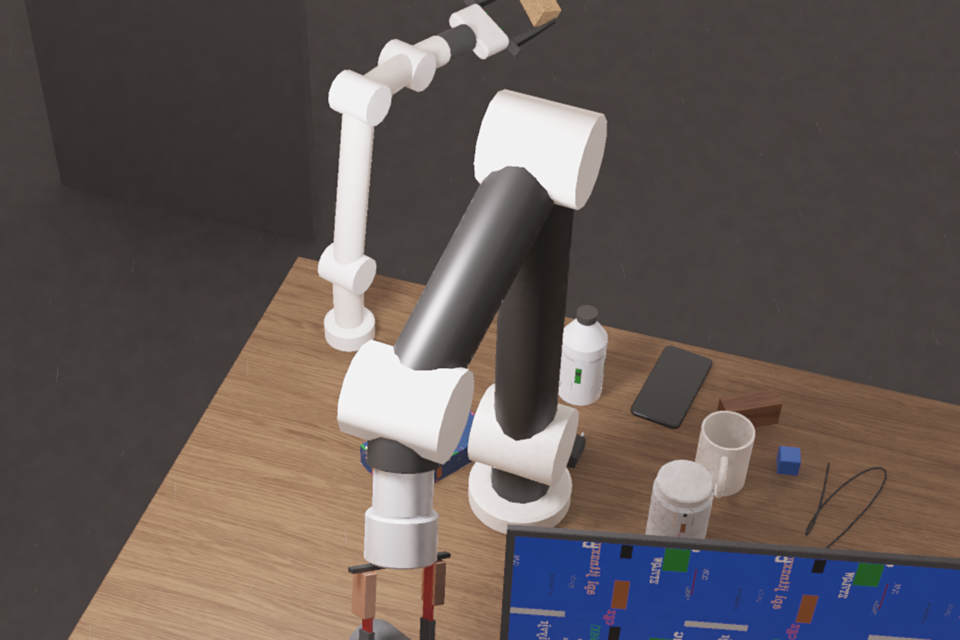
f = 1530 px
### What distance separates the block at column 754, row 407 from the mug at column 725, row 450?
(A) 0.23m
(B) 0.10m
(C) 0.15m
(D) 0.35m
C

### Less than 3.7m from the camera: is that where the phone at column 671, row 387 is?
(A) Yes
(B) No
A

### Is the jar at column 681, row 501 or is point column 303, row 340 the farther one from the camera?
(A) the jar at column 681, row 501
(B) point column 303, row 340
B

### Along the camera's optical axis, how much farther is the mug at column 725, row 450 than point column 445, row 352?
(A) 0.85m
(B) 0.42m
B

### From where this photo was taken, how far away is point column 822, row 491?
(A) 2.14m
(B) 1.18m
A

### Which is the more distant of point column 792, row 249 and point column 572, row 397?
(A) point column 572, row 397
(B) point column 792, row 249
B

### Quick one: depth of the block at column 754, row 407?
(A) 3.32m
(B) 2.20m
B

